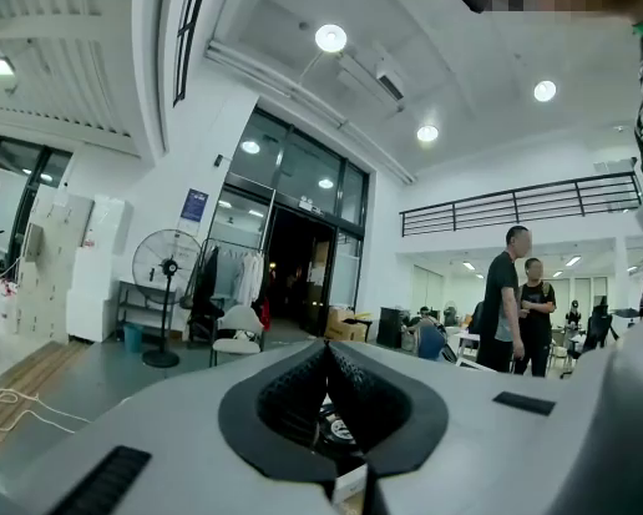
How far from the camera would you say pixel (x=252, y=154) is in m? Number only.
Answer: 3.44
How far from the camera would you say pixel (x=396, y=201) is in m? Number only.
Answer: 5.90
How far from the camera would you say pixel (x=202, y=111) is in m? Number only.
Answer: 2.46
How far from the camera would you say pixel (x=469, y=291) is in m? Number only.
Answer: 6.45
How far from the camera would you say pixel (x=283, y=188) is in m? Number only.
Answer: 3.89
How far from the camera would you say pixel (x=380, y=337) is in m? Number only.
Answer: 4.57
